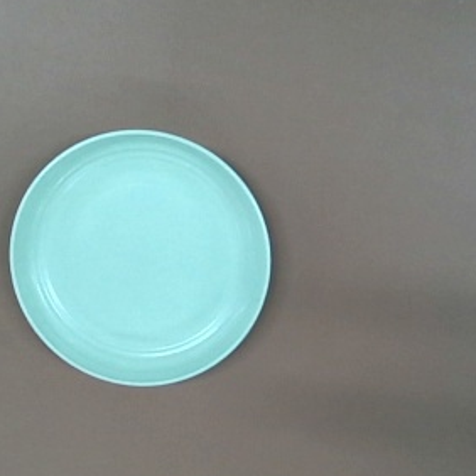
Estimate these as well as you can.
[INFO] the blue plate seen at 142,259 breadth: 0.198 meters
